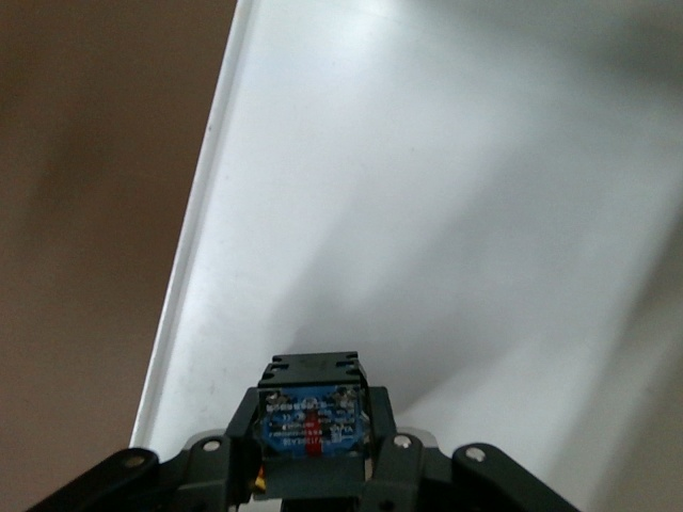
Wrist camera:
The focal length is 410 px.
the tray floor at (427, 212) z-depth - 0.155 metres
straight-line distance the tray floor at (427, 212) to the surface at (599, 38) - 0.083 metres
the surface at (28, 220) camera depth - 0.382 metres
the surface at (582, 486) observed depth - 0.177 metres
